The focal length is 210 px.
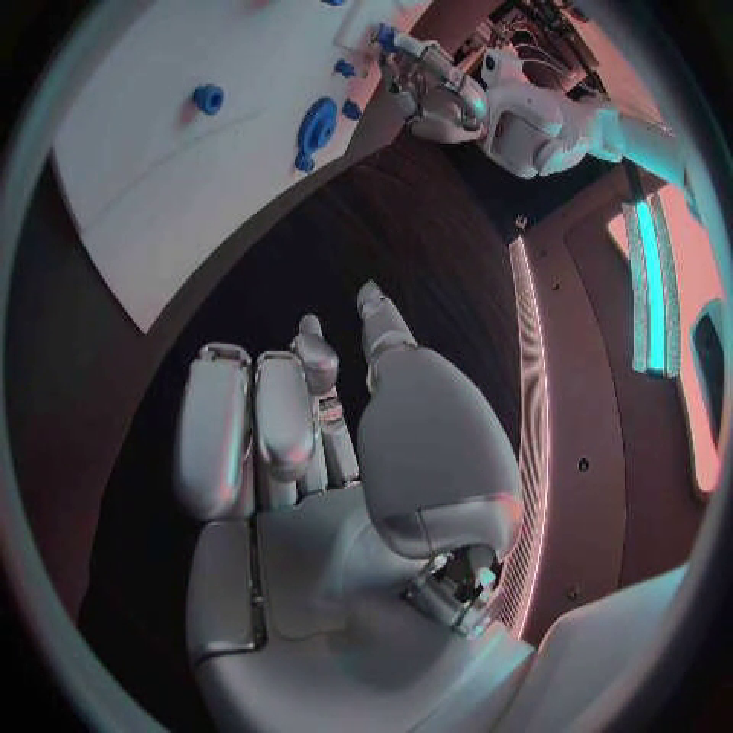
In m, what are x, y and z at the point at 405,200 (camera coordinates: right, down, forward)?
(0.269, -0.806, 1.092)

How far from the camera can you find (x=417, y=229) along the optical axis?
3.533 ft

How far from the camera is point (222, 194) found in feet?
0.45

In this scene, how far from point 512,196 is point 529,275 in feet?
3.13

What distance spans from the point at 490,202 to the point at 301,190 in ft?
9.45

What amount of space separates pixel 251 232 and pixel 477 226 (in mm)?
2160

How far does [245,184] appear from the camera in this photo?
0.16m

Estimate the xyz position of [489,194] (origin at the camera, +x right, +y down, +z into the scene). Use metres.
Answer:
(1.644, -1.757, 1.993)

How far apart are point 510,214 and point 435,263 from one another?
2.14m

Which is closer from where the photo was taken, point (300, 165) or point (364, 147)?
point (300, 165)

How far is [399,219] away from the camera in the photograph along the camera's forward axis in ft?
3.31

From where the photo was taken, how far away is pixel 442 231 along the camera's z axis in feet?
4.05

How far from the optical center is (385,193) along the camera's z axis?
1006 millimetres

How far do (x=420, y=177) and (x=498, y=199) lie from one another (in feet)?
5.18

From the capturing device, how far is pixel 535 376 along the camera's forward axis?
1.28 metres

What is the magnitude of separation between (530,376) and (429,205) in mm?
1307

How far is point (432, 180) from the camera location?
1.42m

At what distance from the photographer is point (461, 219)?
1.51m

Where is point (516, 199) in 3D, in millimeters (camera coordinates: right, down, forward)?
(1997, -1710, 1859)

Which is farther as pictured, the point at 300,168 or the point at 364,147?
the point at 364,147
